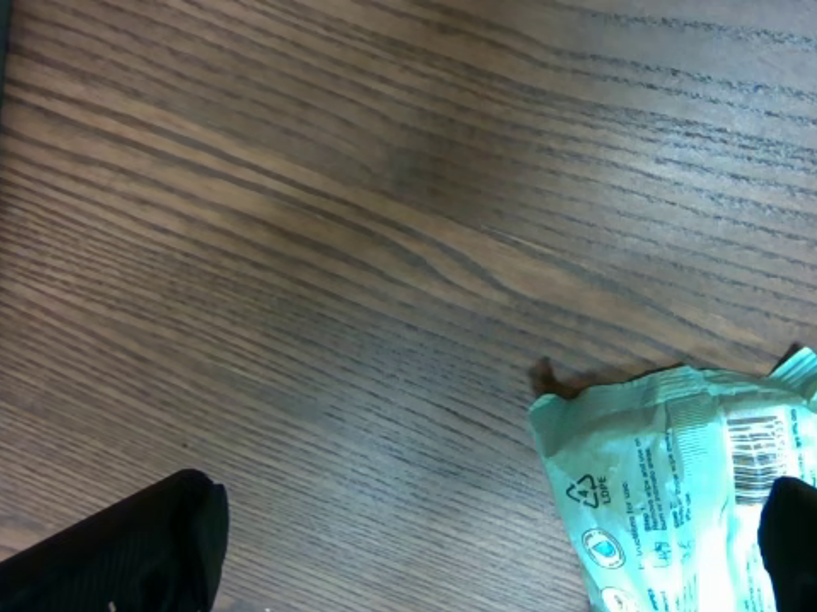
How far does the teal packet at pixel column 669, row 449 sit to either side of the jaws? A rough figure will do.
5 cm to the right
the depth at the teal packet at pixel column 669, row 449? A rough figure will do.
15 cm
